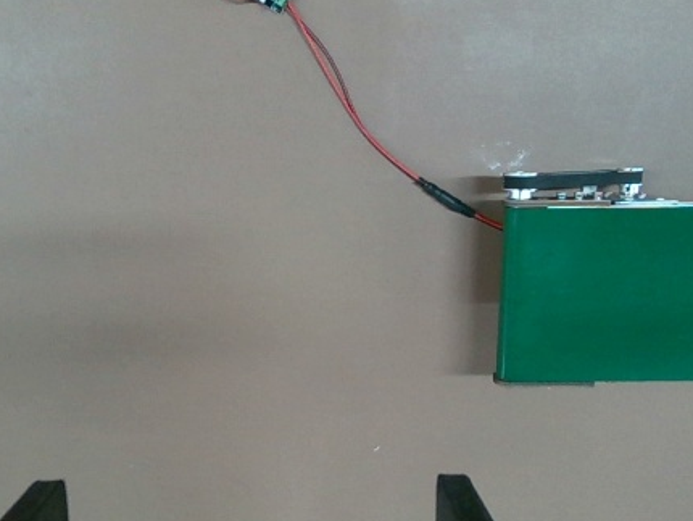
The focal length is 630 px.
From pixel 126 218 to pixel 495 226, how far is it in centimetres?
33.8

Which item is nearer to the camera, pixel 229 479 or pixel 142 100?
pixel 142 100

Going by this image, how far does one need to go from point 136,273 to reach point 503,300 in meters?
0.33

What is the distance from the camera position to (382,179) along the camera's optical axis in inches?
22.29

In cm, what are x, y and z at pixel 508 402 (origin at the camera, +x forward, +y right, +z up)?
(62.0, 15.5, -13.7)

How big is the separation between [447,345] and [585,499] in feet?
0.72

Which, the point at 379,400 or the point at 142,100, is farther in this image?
the point at 379,400

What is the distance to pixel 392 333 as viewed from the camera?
0.60 metres

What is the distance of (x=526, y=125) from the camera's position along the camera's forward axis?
0.56m

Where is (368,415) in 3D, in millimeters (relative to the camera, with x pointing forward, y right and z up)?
(618, 20, -152)

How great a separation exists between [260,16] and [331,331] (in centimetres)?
29.1

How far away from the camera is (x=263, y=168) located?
55.9 centimetres

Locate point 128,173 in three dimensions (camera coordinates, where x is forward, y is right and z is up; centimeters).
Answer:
(55.5, -20.0, 8.0)

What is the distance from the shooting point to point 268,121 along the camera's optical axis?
550mm

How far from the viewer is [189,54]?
1.751 feet

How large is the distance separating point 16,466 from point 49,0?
457 millimetres

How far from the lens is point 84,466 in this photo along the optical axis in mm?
619

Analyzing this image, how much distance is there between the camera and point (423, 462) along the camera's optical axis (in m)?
0.63

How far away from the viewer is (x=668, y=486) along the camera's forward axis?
64.6 cm

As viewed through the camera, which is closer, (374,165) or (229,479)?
(374,165)

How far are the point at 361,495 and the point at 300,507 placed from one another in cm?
6.4
